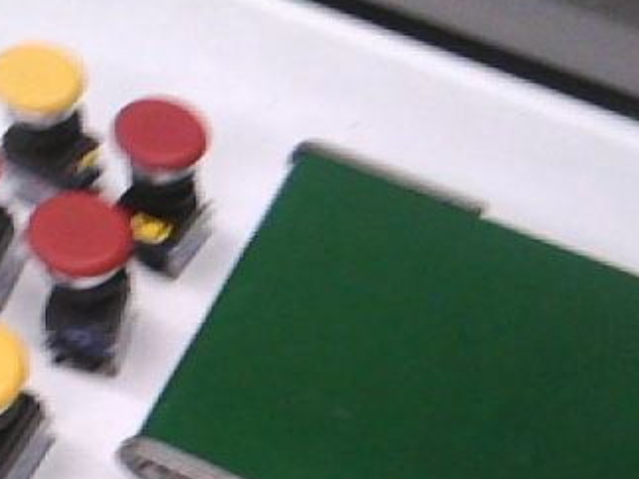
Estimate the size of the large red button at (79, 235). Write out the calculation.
True span ≈ 3.5 cm
Opposite edges: (31, 243), (129, 227)
Span in pixels = √((129 − 31)² + (243 − 227)²) = 99 px
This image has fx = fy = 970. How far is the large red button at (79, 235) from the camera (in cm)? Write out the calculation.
Depth = focal length × true span / span in pixels = 970 × 3.5 / 99 = 34.3 cm
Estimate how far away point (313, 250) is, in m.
0.364
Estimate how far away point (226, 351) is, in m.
0.336
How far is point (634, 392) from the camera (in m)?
0.347
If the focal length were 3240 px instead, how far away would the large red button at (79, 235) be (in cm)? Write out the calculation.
Depth = focal length × true span / span in pixels = 3240 × 3.5 / 99 = 114.5 cm
